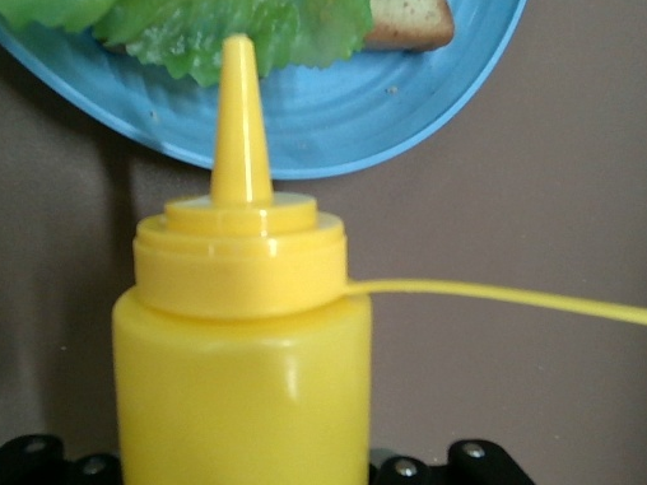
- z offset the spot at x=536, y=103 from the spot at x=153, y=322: 6.0 inches.
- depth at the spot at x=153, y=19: 4.9 inches.
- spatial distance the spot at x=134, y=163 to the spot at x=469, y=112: 5.6 inches.
